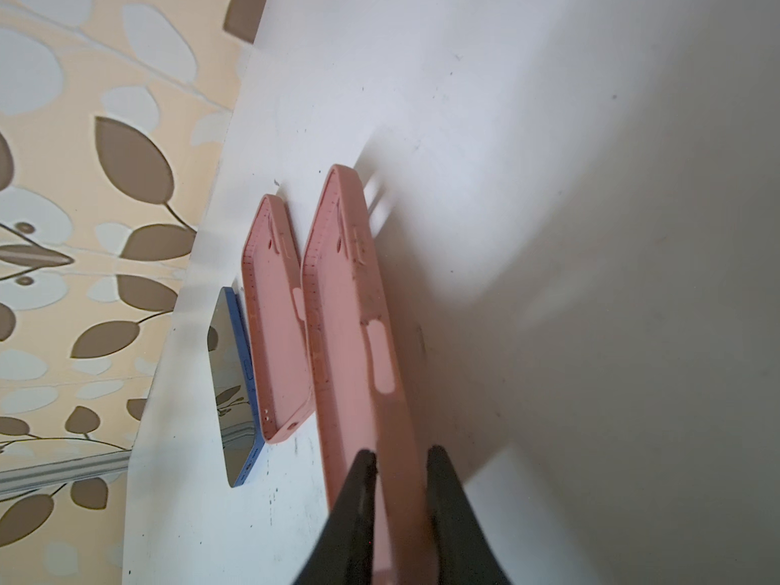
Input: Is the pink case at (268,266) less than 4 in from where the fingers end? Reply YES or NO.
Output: NO
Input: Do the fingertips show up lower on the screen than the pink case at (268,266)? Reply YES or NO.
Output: YES
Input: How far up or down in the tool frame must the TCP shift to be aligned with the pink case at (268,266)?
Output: 0.8 in down
